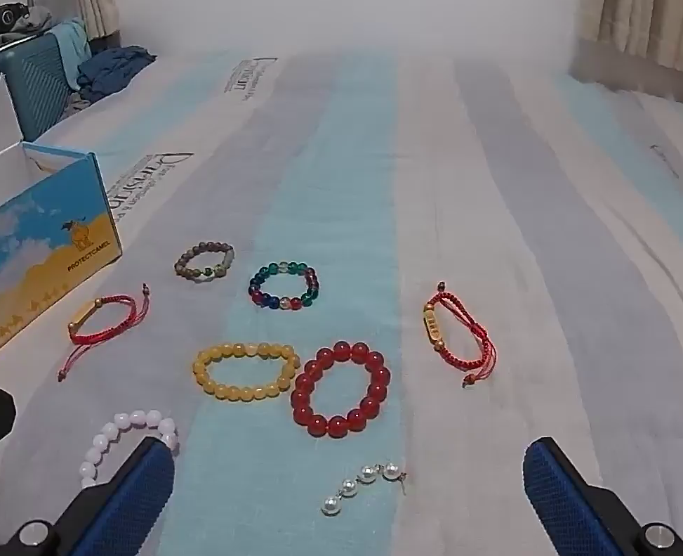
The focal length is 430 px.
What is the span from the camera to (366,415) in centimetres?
28.3

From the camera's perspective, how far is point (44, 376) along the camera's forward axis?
29.5cm

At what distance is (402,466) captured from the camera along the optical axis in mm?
254

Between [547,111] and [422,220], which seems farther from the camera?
[547,111]

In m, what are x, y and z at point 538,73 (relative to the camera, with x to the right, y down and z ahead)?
(0.572, -0.622, 1.089)

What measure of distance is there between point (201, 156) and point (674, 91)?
1.510 meters

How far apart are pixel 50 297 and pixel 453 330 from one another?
0.380 meters

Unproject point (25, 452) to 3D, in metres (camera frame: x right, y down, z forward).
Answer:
(-0.238, 0.122, 0.239)

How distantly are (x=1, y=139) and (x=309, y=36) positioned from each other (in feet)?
3.156

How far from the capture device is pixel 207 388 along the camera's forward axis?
29.8 cm

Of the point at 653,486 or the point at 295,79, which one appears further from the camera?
the point at 295,79

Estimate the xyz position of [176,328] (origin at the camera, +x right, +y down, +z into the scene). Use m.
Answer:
(-0.139, 0.040, 0.344)

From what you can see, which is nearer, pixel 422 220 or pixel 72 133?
pixel 422 220

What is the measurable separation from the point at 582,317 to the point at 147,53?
54.33 inches

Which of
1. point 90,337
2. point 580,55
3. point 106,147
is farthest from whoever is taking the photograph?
point 580,55

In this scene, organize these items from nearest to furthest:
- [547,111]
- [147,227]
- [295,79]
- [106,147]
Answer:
[147,227] < [106,147] < [547,111] < [295,79]

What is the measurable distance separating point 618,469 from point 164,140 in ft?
2.690

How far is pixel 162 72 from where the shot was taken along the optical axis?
3.557ft

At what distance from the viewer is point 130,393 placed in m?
0.290

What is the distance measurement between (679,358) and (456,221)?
289mm

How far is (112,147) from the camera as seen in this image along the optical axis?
72.7cm

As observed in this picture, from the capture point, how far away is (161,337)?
334 millimetres

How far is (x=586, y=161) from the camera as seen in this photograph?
691 millimetres
